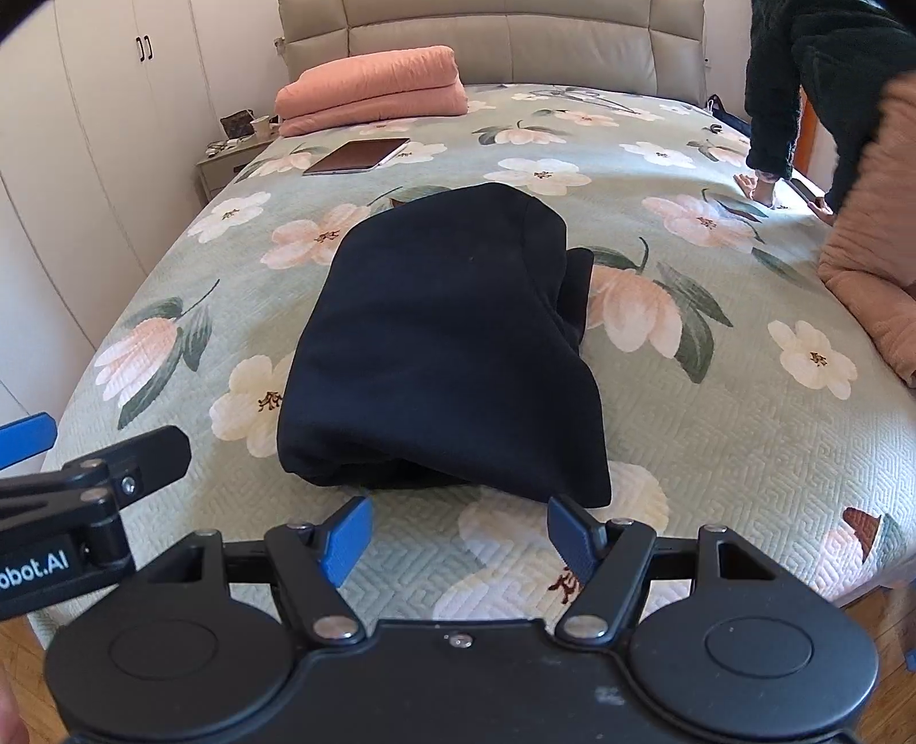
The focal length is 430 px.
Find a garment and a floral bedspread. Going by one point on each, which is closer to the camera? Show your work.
Garment: at (437, 365), depth ≈ 31.2 cm
Floral bedspread: at (755, 411), depth ≈ 35.7 cm
Depths: 31.2 < 35.7
Answer: garment
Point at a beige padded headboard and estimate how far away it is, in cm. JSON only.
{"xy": [548, 39], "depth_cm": 124.2}
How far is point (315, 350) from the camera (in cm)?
32.0
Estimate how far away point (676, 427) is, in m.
0.352
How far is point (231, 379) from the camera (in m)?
0.409
